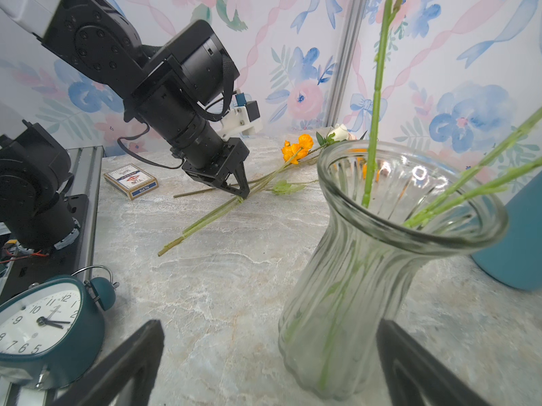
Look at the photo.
**Question:** Sideways adjustment for the blue vase at (532, 263)? Roughly is fine. Reply in plain English.
**Answer:** 37cm right to line up with the blue vase at (532, 263).

**Question:** How far must I translate sideways so my jaws align with the alarm clock at (40, 336)? Roughly is fine. Reply in plain English.
**Answer:** Approximately 21cm left.

**Question:** Determine the axial distance between the fingertips and the blue vase at (532, 263). Roughly is fine. Reply in plain English.
**Answer:** 18cm more.

**Question:** Would a 6.1cm advance of the TCP along its approach vector fall short of the alarm clock at (40, 336)? (Y/N)
**Answer:** Y.

